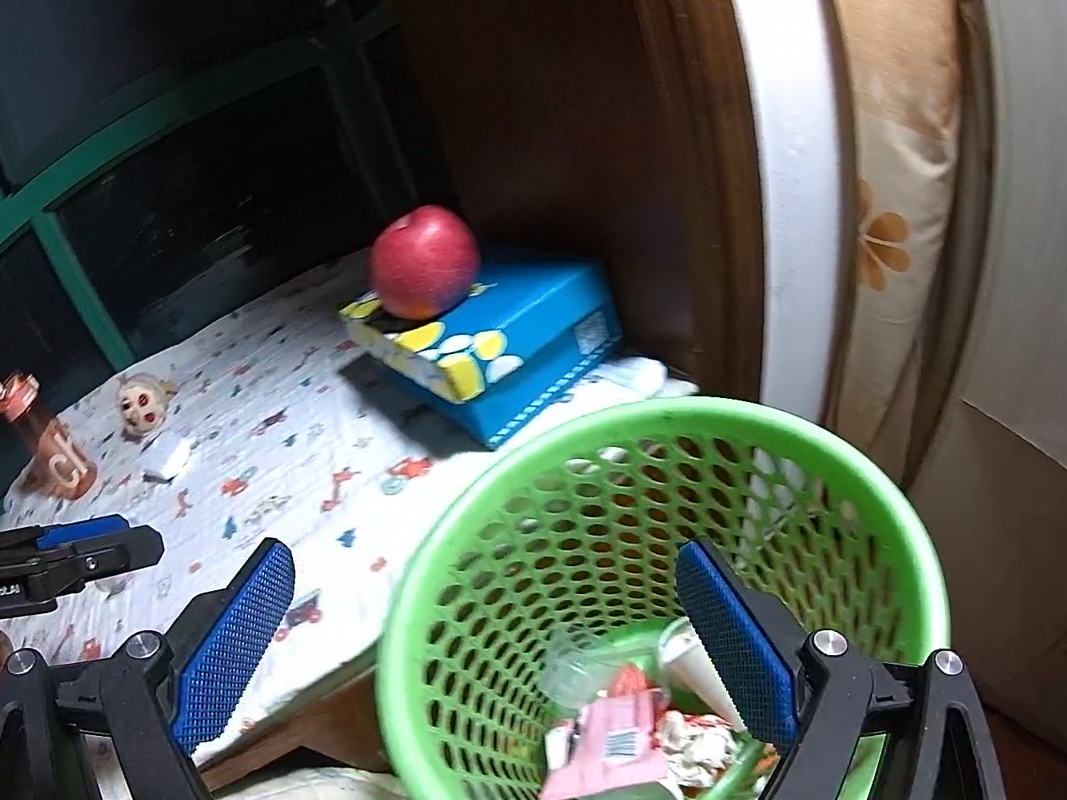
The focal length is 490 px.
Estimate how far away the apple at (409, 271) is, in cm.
37.6
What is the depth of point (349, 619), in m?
0.285
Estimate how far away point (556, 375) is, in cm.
38.1
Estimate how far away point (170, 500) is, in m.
0.468
